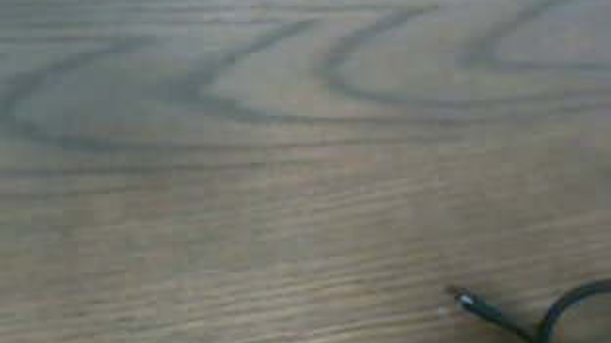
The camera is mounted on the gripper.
How far does the camera sit from the point at (449, 69)? Tell me briefly.
The depth of the point at (449, 69) is 44.6 cm.
Is the point at (179, 81) nearer than 20 cm to the camera or not? True or false?
false
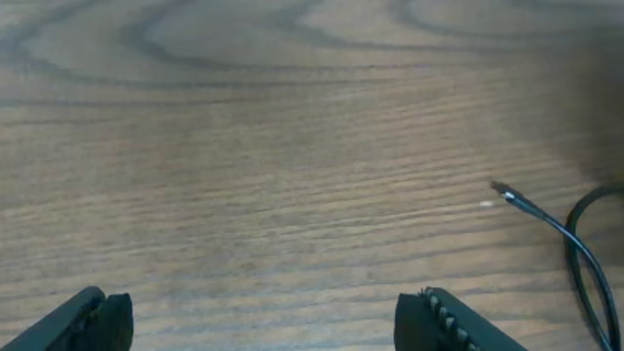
How far does the camera sit from the point at (305, 67)? Tell me briefly.
The depth of the point at (305, 67) is 35.7 cm.
Is the point at (3, 306) nearer than 40 cm to the camera or not? True or false?
true
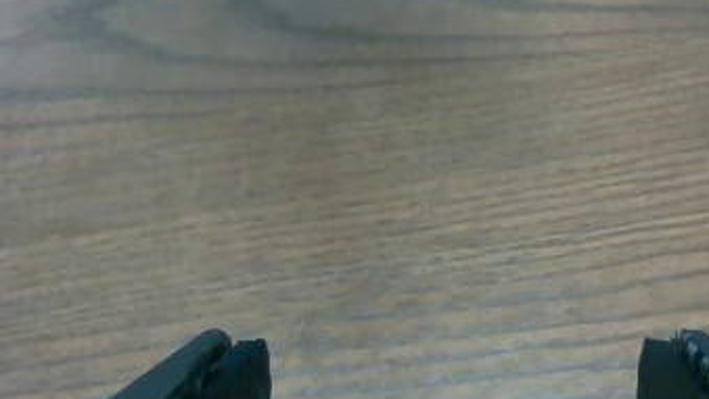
How far does the camera sit from the point at (233, 205)? Tell me briefly.
The depth of the point at (233, 205) is 34.4 cm.
Is the point at (298, 69) nearer than 60 cm to the camera or not? True or false?
true
